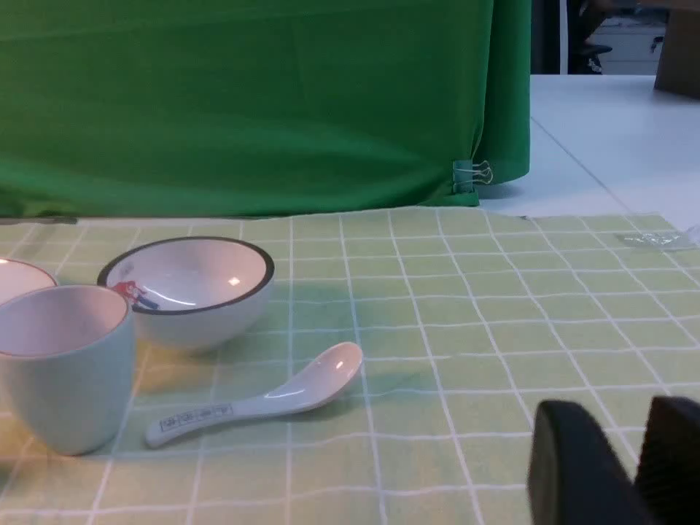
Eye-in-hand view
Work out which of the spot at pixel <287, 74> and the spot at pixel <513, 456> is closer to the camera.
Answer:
the spot at pixel <513, 456>
